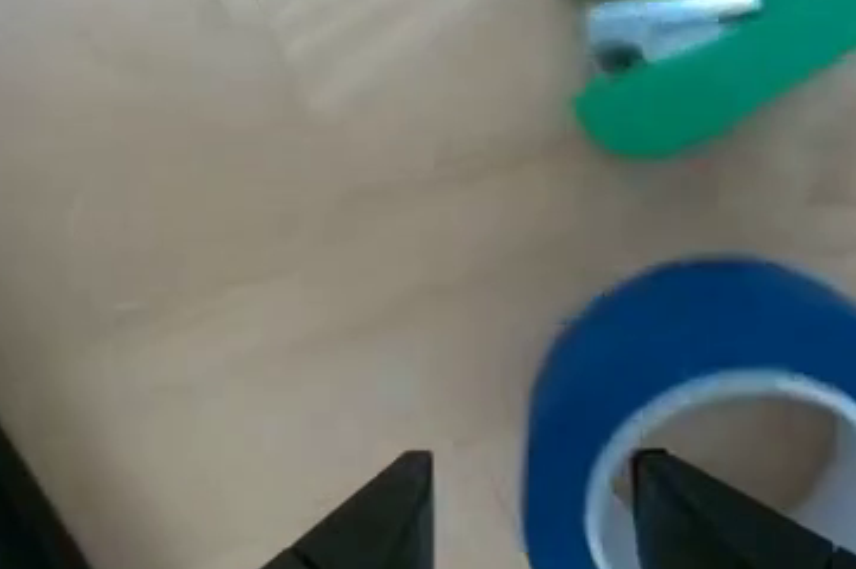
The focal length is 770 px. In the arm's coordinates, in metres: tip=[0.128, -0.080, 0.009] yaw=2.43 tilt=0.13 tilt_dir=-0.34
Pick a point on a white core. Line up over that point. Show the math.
White core: at (764, 465)
Where the gripper would land: (530, 475)
Offset right in the picture ≈ 0.039 m
Offset up in the picture ≈ -0.010 m
Picture right, in the arm's axes = (cos(yaw), sin(yaw)) = (cos(2.43), sin(2.43)) = (-0.757, 0.653)
Picture up, in the arm's axes = (-sin(yaw), cos(yaw)) = (-0.653, -0.757)
Move = offset right × picture right + offset up × picture up = 0.039 × (-0.757, 0.653) + (-0.010) × (-0.653, -0.757) = (-0.023, 0.033) m
Target = tip + move = (0.128, -0.080) + (-0.023, 0.033) = (0.105, -0.047) m
Length of the move = √((-0.023)² + 0.033²) = 0.040 m
Lined up to begin with (within 0.02 m)? 0.040 ≥ 0.02, so no
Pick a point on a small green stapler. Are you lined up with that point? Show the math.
Small green stapler: at (724, 27)
Where the gripper would land: (530, 475)
Offset right in the picture ≈ 0.023 m
Offset up in the picture ≈ 0.059 m
Picture right, in the arm's axes = (cos(yaw), sin(yaw)) = (cos(2.43), sin(2.43)) = (-0.757, 0.653)
Picture up, in the arm's axes = (-sin(yaw), cos(yaw)) = (-0.653, -0.757)
Move = offset right × picture right + offset up × picture up = 0.023 × (-0.757, 0.653) + 0.059 × (-0.653, -0.757) = (-0.056, -0.030) m
Target = tip + move = (0.128, -0.080) + (-0.056, -0.030) = (0.072, -0.110) m
Length of the move = √((-0.056)² + (-0.030)²) = 0.064 m
Lined up (within 0.02 m)? 0.064 ≥ 0.02, so no
